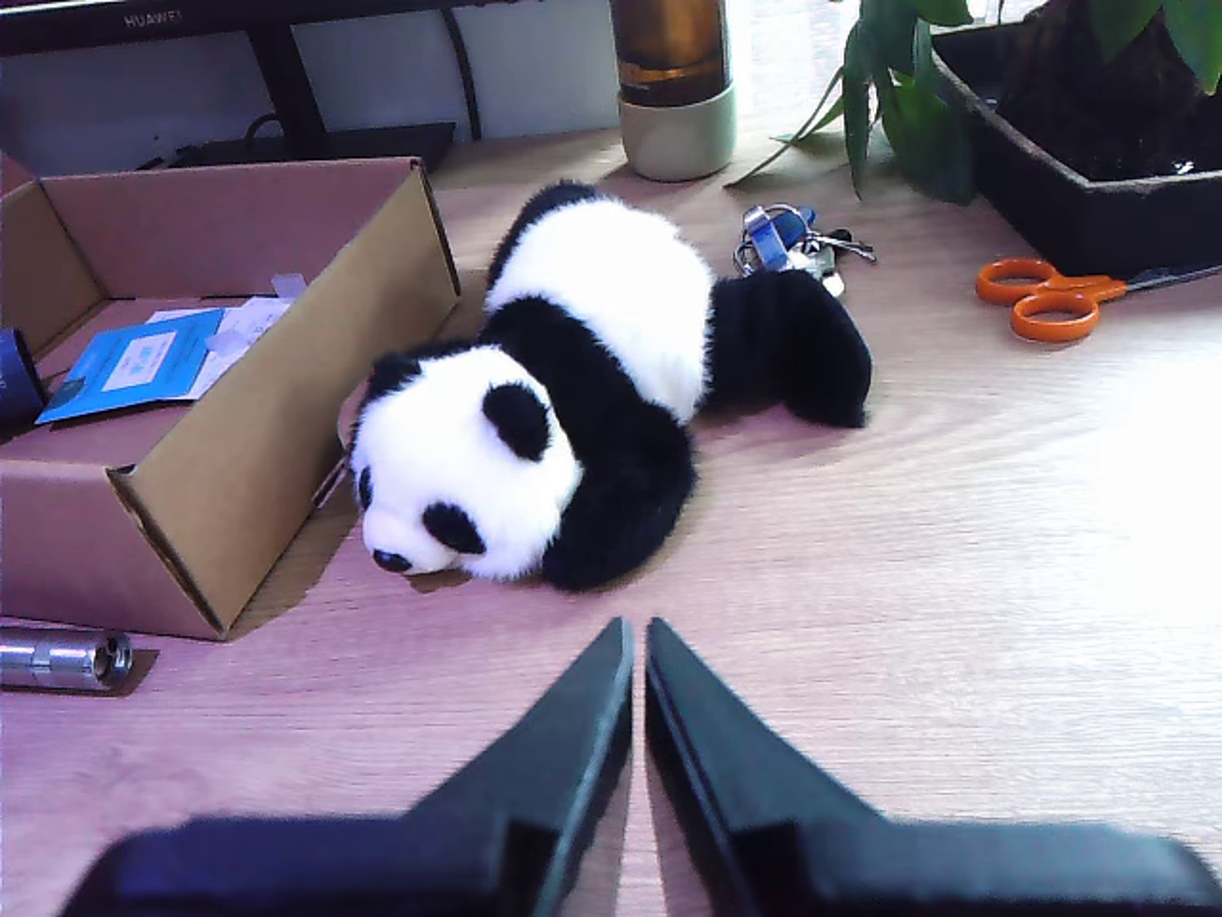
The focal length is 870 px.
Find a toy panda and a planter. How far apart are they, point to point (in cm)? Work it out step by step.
Toy panda: at (573, 402), depth ≈ 26.8 cm
Planter: at (1089, 153), depth ≈ 38.7 cm
Offset across the image ≈ 25.1 cm
Depth offset = 38.7 − 26.8 = 11.9 cm
Distance = √(offset across the image² + depth offset²) = √(25.1² + 11.9²) = 27.8 cm
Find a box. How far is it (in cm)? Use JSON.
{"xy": [249, 459], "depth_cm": 26.9}
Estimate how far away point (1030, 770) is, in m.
0.20
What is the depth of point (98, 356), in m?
0.40
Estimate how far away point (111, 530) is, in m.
0.24
